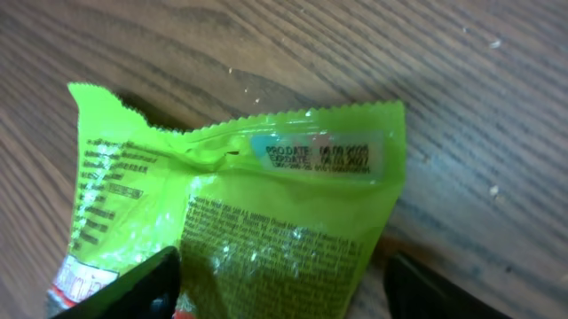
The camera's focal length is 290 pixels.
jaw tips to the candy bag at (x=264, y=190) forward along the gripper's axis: 1.5 centimeters
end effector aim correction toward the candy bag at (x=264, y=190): left by 0.6 centimeters, up by 1.9 centimeters
